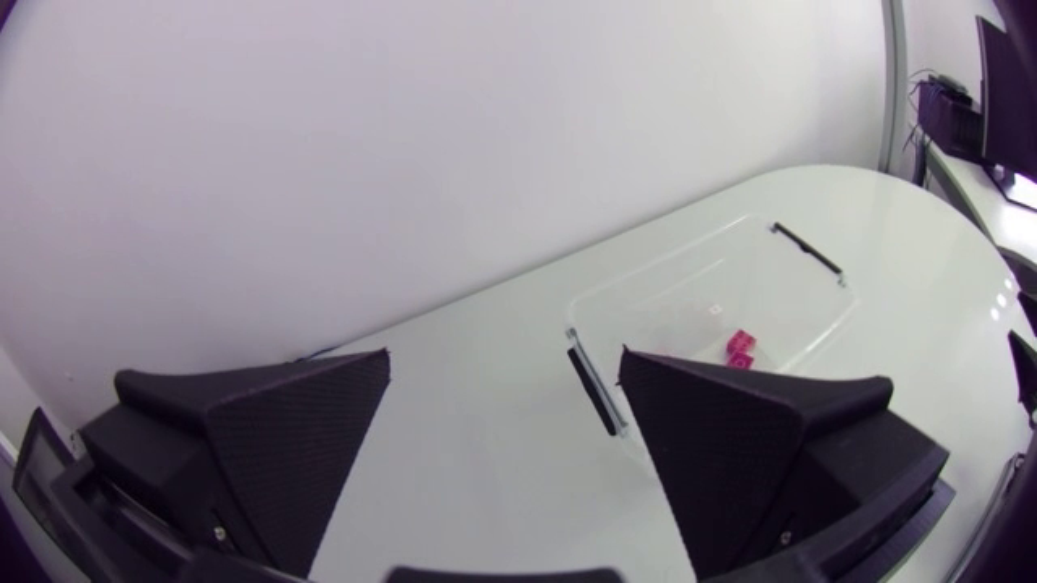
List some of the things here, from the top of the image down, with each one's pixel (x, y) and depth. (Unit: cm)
1. clear plastic tray: [687, 303]; 39.7 cm
2. red cube: [741, 342]; 41.2 cm

